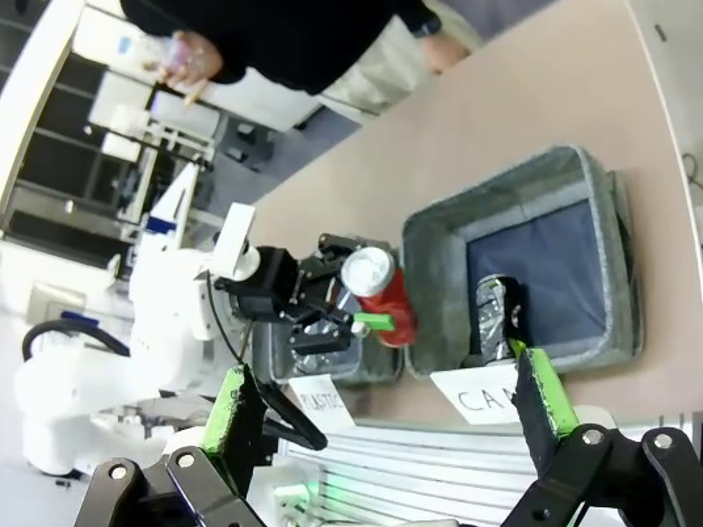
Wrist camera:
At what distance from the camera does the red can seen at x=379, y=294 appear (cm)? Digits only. 44.7
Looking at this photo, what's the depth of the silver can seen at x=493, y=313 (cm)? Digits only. 53.7
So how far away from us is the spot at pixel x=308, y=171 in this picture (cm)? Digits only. 115.6
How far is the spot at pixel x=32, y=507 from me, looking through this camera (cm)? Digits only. 392.3
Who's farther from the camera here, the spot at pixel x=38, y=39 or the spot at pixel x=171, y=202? spot at pixel x=38, y=39
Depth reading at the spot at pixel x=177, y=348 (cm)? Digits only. 56.4
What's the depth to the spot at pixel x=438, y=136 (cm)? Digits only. 78.3
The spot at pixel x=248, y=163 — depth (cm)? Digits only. 401.5
